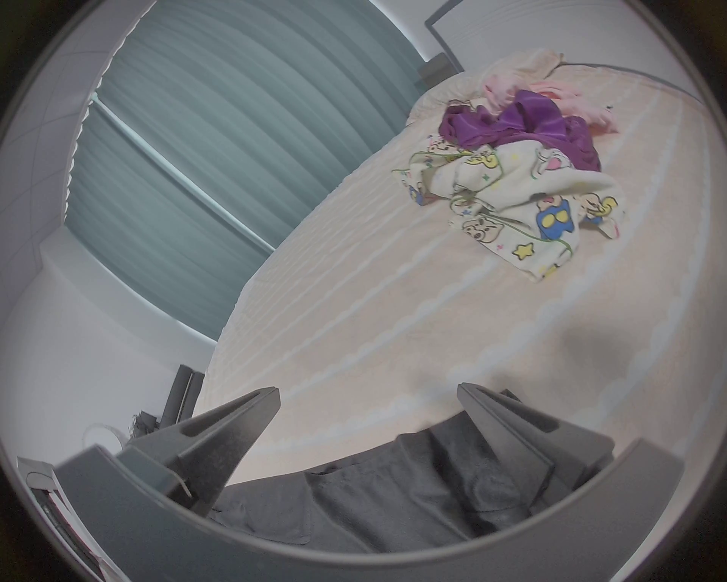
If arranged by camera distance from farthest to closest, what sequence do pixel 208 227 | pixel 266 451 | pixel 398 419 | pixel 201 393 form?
pixel 208 227, pixel 201 393, pixel 266 451, pixel 398 419

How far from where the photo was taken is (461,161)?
0.194 m

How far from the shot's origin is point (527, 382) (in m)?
0.105

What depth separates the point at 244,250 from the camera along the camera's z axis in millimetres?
1482

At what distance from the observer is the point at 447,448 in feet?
0.358

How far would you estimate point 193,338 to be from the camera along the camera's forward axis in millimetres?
1860

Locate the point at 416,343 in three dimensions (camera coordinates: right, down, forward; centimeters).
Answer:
(5.3, 5.1, 18.7)

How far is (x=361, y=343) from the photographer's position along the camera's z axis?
23.8cm

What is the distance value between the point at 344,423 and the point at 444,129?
0.384 meters

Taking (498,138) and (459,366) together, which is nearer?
(459,366)

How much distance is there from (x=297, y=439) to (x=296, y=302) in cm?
29.5

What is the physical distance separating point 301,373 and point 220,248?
1.673 m

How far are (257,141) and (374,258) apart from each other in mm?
1383

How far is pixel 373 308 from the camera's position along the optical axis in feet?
0.840

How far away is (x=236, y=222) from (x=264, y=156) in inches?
21.85

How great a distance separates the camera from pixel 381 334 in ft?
0.731

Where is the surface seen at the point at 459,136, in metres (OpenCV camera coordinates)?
(0.127, -0.203, 0.200)

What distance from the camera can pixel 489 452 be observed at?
0.092m

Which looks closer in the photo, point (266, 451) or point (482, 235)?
point (482, 235)

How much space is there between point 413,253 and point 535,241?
151 millimetres

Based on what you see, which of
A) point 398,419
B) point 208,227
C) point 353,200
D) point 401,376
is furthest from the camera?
point 208,227

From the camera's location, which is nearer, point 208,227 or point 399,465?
point 399,465

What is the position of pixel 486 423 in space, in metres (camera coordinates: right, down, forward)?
(0.050, 0.053, 0.062)
